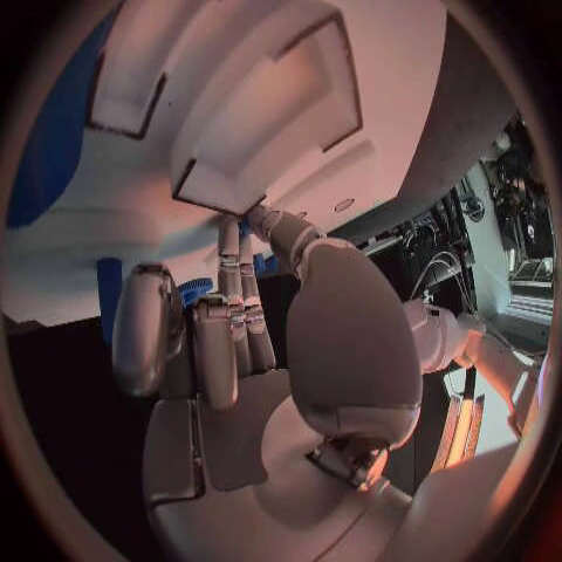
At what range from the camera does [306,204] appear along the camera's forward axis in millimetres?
124

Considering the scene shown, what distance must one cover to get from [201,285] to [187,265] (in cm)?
6.7

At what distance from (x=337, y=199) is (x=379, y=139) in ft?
0.203

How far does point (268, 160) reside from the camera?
2.57 inches

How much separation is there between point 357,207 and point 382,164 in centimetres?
7.7

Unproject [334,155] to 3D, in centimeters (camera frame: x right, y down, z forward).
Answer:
(3.7, -6.5, 8.6)

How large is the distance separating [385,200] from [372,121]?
0.577 ft

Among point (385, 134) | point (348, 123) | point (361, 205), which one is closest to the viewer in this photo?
point (348, 123)

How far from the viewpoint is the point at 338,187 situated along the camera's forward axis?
116 mm

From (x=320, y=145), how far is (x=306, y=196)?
0.058 metres

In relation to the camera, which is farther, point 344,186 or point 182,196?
point 344,186

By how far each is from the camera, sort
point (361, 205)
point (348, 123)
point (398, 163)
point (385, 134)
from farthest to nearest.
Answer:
point (361, 205), point (398, 163), point (385, 134), point (348, 123)

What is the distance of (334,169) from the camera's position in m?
0.095

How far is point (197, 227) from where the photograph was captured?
105 millimetres

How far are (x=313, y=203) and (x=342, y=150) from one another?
0.154 feet

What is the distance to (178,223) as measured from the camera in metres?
0.089

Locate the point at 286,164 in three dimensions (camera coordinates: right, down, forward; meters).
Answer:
(0.004, -0.042, 0.063)

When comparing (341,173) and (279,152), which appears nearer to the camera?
(279,152)

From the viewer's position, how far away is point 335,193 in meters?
0.122

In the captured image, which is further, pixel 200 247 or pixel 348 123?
pixel 200 247

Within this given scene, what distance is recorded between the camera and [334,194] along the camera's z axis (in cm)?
12.3

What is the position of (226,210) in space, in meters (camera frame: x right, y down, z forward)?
(-0.024, -0.027, 0.071)

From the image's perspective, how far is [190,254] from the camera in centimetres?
13.6
